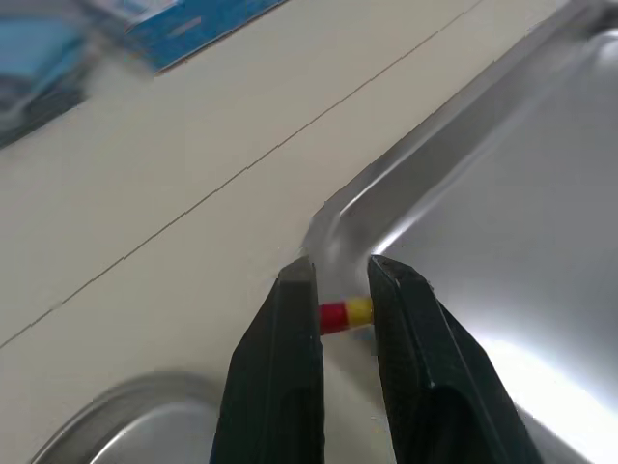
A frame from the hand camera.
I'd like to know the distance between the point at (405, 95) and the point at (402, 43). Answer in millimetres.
79 millimetres
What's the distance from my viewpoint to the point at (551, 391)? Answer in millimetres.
140 millimetres
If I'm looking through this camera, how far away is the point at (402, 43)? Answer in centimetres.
31.9 centimetres
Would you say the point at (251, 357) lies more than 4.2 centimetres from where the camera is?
yes
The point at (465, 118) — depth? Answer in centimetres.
22.5 centimetres
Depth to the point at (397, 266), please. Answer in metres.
0.088 metres
